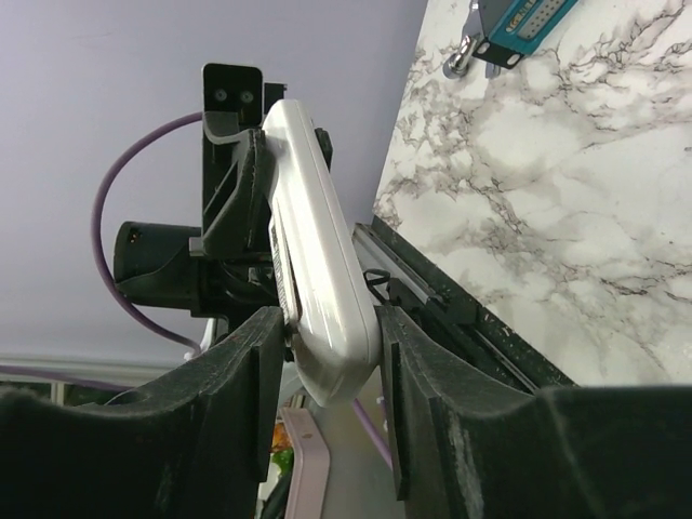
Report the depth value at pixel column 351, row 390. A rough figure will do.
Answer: 14 centimetres
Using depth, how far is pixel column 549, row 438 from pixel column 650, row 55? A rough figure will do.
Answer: 31 centimetres
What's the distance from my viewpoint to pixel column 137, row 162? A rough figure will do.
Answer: 60 centimetres
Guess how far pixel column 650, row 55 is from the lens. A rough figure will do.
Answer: 25 centimetres
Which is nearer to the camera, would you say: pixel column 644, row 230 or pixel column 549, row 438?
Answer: Pixel column 549, row 438
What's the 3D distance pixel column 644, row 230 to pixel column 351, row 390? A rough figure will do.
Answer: 21 centimetres
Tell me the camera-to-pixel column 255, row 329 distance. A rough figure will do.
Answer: 12 centimetres
